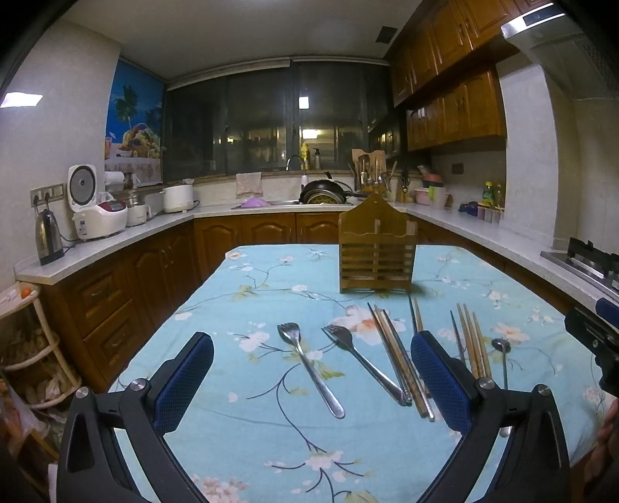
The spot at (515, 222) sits 78 centimeters from the camera.
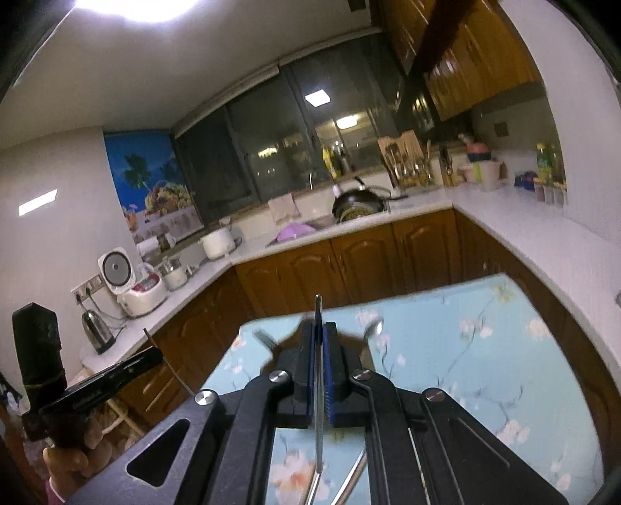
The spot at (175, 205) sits 194 centimeters from the camera.
